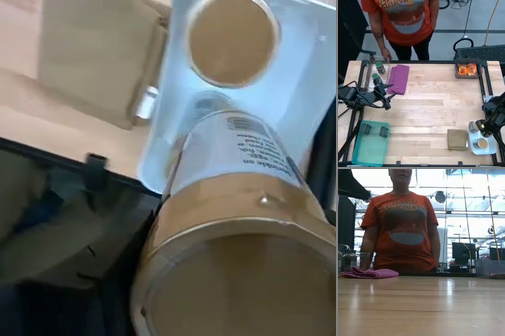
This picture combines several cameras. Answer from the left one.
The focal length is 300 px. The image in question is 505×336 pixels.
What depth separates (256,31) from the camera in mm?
177

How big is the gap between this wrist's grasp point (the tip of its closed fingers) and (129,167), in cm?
30.1

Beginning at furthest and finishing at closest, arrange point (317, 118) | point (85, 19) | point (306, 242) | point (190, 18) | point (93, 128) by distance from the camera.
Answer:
point (93, 128), point (85, 19), point (317, 118), point (190, 18), point (306, 242)

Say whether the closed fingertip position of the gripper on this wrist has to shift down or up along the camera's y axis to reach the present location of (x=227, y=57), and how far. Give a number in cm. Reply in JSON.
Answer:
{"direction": "up", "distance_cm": 8.9}

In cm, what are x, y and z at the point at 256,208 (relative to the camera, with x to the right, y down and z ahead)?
(2.1, 1.0, 6.9)

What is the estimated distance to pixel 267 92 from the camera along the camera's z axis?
30.2cm

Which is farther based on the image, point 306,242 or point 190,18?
point 190,18

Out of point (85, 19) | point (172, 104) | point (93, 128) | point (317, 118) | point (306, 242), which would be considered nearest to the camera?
point (306, 242)

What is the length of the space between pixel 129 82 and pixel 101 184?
15.7 cm

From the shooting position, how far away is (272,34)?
176 millimetres

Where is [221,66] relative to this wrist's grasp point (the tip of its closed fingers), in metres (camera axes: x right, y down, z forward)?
(0.009, -0.084, 0.084)

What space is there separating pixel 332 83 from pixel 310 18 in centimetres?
7.7

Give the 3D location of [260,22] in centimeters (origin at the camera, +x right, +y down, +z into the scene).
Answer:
(5.5, -8.7, 17.4)

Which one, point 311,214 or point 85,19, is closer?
point 311,214

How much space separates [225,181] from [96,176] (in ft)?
1.118

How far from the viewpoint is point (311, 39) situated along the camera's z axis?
266 millimetres

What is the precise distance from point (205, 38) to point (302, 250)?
0.507 ft

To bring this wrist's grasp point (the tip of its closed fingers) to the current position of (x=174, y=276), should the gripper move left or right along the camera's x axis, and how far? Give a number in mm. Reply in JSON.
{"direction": "left", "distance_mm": 24}

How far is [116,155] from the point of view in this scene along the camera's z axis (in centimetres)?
39.2

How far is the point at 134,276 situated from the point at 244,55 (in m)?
0.155

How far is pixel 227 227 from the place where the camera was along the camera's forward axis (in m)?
0.068

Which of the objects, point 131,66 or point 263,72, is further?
point 131,66

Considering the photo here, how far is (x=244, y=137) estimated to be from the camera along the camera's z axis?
111 millimetres

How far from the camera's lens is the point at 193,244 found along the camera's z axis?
0.070 metres

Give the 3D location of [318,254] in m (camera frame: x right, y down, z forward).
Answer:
(0.036, 0.021, 0.068)

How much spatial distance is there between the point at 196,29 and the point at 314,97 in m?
0.129

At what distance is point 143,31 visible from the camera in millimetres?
280
